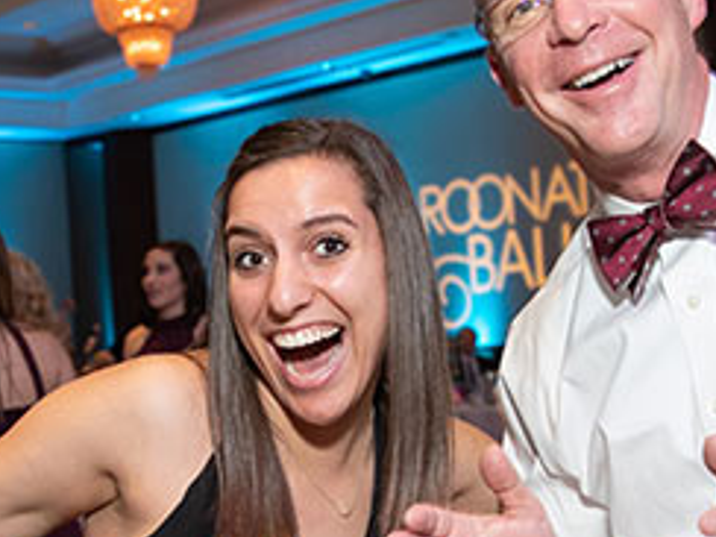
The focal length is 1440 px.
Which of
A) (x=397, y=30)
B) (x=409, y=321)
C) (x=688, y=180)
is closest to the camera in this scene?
(x=688, y=180)

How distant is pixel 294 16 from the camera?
1237cm

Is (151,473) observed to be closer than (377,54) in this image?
Yes

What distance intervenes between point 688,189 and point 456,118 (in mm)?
11578

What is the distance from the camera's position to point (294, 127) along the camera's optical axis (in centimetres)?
189

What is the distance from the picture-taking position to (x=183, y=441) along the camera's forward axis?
1.85 m

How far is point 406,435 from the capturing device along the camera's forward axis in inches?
75.8

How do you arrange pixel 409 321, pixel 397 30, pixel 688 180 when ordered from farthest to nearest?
pixel 397 30 > pixel 409 321 > pixel 688 180

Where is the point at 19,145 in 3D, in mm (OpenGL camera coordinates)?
(-3861, 1398, -16401)

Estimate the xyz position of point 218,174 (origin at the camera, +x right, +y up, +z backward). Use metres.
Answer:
(-1.46, 0.98, -15.15)

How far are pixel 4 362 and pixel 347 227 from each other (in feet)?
8.09

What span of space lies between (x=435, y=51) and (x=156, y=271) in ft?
25.0

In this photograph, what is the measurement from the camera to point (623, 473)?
1.67m

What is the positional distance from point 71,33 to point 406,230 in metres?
12.6

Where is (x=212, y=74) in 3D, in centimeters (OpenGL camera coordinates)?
(-137, 181, -1365)

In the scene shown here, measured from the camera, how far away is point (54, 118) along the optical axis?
15585 mm

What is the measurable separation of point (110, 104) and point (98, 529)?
13.3 metres

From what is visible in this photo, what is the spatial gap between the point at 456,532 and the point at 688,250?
417 mm

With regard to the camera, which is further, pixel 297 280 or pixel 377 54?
pixel 377 54

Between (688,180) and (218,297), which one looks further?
(218,297)

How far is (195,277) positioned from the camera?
5.50m

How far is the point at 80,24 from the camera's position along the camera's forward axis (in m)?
13.6

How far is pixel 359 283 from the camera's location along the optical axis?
186 centimetres
